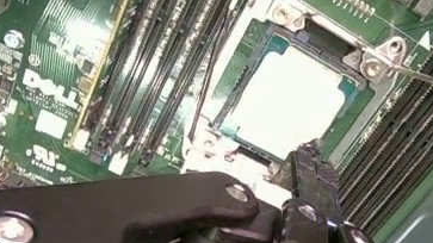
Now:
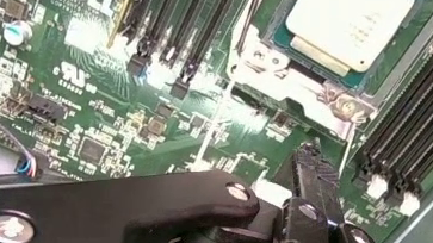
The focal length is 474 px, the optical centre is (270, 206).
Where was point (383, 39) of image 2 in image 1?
[321, 129]
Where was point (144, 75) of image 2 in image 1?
[108, 158]
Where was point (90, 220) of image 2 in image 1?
on the gripper
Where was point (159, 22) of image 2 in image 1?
[118, 114]
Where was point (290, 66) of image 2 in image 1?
[238, 151]
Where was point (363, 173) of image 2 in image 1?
hidden
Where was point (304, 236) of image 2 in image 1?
on the gripper
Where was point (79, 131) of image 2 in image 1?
hidden
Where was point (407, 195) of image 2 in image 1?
out of view
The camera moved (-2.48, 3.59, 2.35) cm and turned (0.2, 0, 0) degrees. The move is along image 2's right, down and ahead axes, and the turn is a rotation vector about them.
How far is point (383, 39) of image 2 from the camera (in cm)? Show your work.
In image 1: (321, 129)
Lens distortion: small
With the camera's turn undone = (321, 129) rotated by (-0.2, 0, 0) degrees = (321, 131)
Parallax in y = 131 - 39 = 92 px
Pixels from centre = 131 - 206 = -75 px
Depth = (focal length * move down - pixels from centre * move ahead) / parallax = (474 * 3.59 - (-75) * 2.35) / 92 = (1701.66 - (-176.25)) / 92 = 1877.91 / 92 = 20.4 cm
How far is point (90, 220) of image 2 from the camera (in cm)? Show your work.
In image 1: it moves with the camera, so can't triangulate
Depth ≈ 8.0 cm
